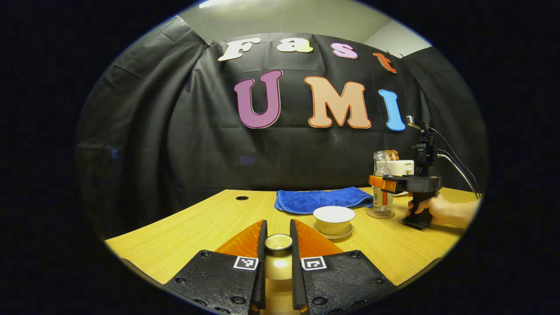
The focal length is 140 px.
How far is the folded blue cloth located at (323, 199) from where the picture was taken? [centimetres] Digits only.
42.8

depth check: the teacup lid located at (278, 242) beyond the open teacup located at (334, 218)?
No

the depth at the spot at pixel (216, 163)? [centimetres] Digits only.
65.2

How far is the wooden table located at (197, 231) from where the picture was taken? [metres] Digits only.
0.219

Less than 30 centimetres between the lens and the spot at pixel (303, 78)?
No

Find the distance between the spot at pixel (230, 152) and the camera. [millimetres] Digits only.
663

